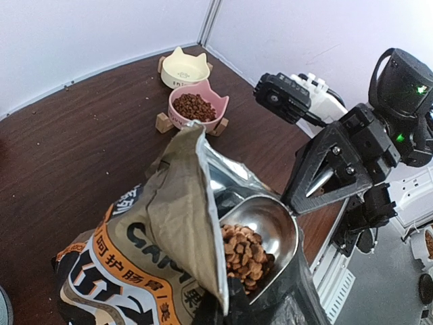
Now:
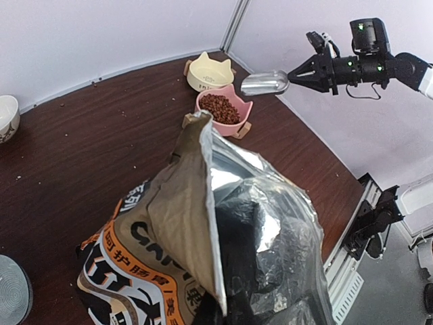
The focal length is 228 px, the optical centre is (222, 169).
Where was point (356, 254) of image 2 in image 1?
[346, 251]
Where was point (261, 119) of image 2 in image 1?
[239, 114]
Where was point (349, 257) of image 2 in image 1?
[339, 254]
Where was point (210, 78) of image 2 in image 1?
[185, 74]
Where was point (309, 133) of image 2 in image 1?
[292, 126]
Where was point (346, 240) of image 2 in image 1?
[334, 237]
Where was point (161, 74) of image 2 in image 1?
[134, 73]
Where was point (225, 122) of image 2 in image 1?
[201, 119]
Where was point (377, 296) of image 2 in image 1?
[370, 292]
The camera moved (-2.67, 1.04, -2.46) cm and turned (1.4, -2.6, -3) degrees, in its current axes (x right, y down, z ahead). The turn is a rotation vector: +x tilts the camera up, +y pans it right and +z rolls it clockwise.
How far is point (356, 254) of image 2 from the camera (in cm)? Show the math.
In image 1: (346, 251)
Lens distortion: too large to triangulate
Depth by eye ≈ 47.1 cm
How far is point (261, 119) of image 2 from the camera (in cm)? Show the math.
In image 1: (239, 114)
Lens distortion: small
Corrected for the turn = (239, 114) rotated by (-1.4, 2.6, 3) degrees = (252, 121)
Disparity in x = 252 - 261 = -9 px, too small to triangulate
Depth by eye ≈ 62.7 cm
